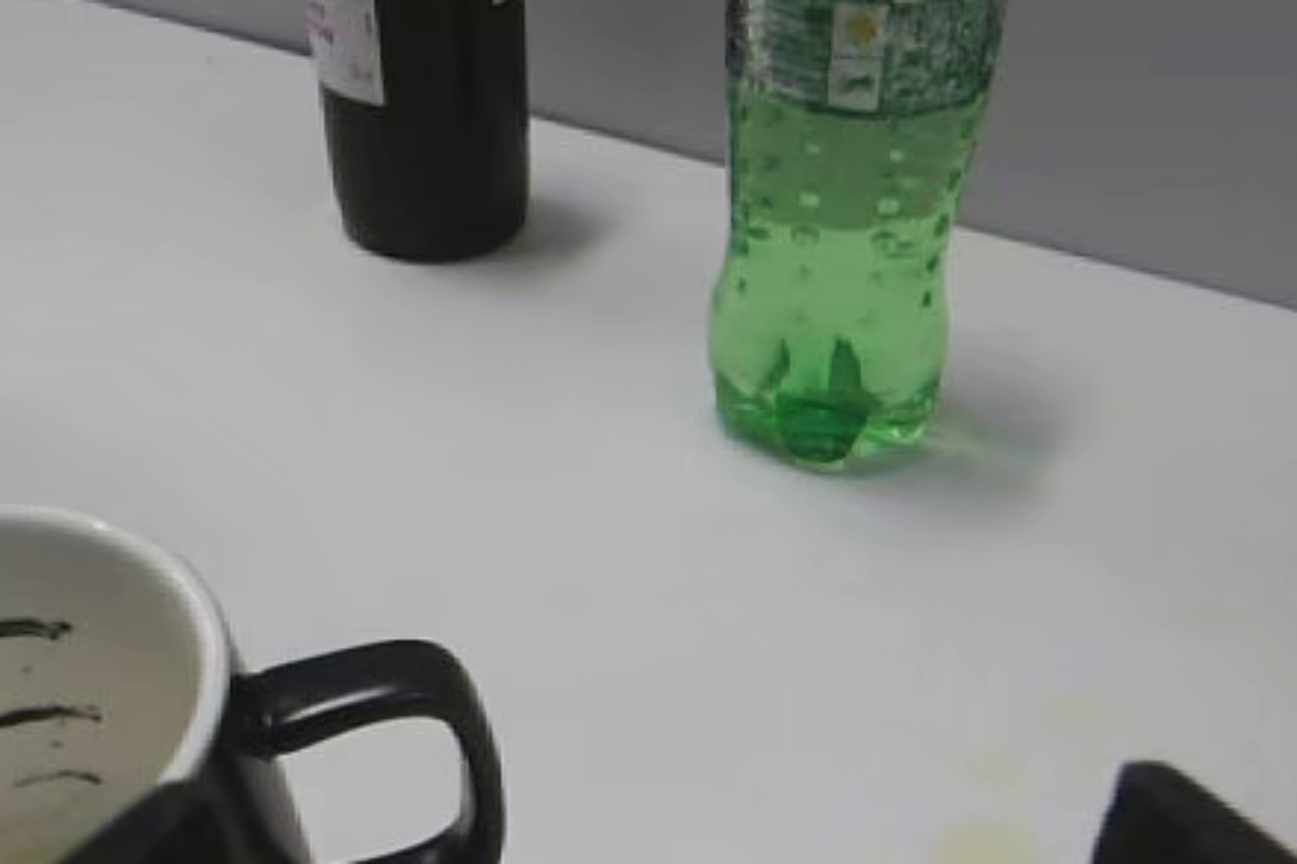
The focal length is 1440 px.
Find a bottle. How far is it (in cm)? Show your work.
Pixel: (420, 19)
Endpoints: (322, 101), (526, 96)
Size in pixels = sqrt((526 - 322)^2 + (101 - 96)^2) = 204 px
Real size ≈ 5.5 cm
Distance from the camera = focal length * real size / size in pixels = 1440 * 5.5 / 204 = 38.8 cm
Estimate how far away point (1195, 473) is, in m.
0.36
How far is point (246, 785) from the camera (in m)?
0.18
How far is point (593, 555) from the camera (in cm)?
32.6
